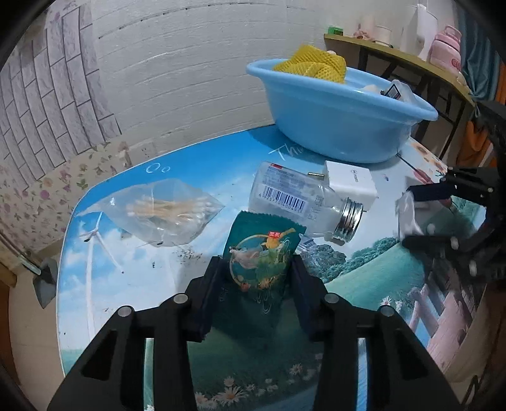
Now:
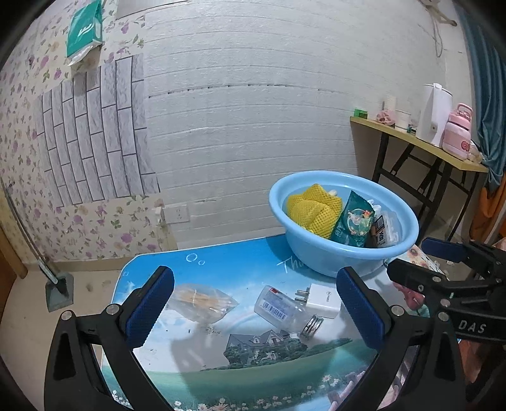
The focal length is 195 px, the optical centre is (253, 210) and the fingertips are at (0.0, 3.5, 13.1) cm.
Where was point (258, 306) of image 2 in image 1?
[255, 199]
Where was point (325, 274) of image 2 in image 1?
[336, 157]
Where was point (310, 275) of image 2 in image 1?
[316, 161]
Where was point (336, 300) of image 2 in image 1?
[368, 180]
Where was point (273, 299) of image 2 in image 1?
[278, 179]
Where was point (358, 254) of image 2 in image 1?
[390, 102]
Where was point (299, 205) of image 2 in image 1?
[289, 69]
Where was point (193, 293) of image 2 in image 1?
[151, 202]
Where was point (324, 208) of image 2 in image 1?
[324, 66]
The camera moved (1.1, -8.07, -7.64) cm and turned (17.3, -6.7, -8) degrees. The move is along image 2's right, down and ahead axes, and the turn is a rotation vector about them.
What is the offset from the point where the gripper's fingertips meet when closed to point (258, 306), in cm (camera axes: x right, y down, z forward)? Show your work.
Match in image 1: (255, 199)
Lens distortion: too large to triangulate
Estimated depth ≈ 21.7 cm
Right of the camera ≈ 0.6 cm
Down from the camera ≈ 11.7 cm
From the fingertips = (right, down, depth) - fingertips = (0.6, 11.7, 21.7) - (0.0, 3.5, 13.1) = (0.6, 8.2, 8.6) cm
Would the fingertips close on that exact spot? no
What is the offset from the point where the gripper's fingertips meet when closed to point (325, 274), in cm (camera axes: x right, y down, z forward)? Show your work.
Match in image 1: (336, 157)
Lens distortion: too large to triangulate
Estimated depth ≈ 26.4 cm
Right of the camera ≈ 10.6 cm
Down from the camera ≈ 9.5 cm
From the fingertips = (right, down, depth) - fingertips = (10.6, 9.5, 26.4) - (0.0, 3.5, 13.1) = (10.6, 6.0, 13.3) cm
Would the fingertips close on that exact spot? no
